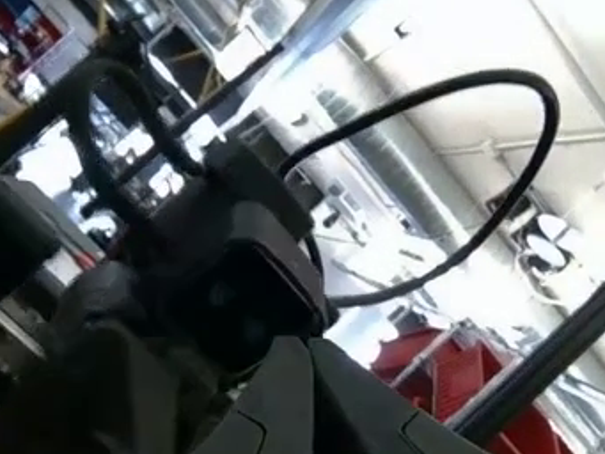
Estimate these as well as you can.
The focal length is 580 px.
Prompt: Check whether the distance from the camera to the surface at (416, 25) exceeds 30 feet. Write 1 for yes and 0 for no.
Response: 0

Prompt: Nearer to camera: the surface at (557, 41), or the surface at (380, 229)?
Response: The surface at (557, 41).

Prompt: Depth of the surface at (600, 359) from the viewer, in feet?
Response: 13.4 feet.

Prompt: Is it more than 0.5 feet from the camera to the surface at (290, 284)? Write 1 for yes and 0 for no.
Response: 1

Prompt: Let me know whether the surface at (602, 408) is farther from the camera than 20 feet. Write 1 for yes and 0 for no.
Response: 0

Prompt: So how far away from us is the surface at (435, 16) in this picture, in feet?
Response: 11.1 feet.

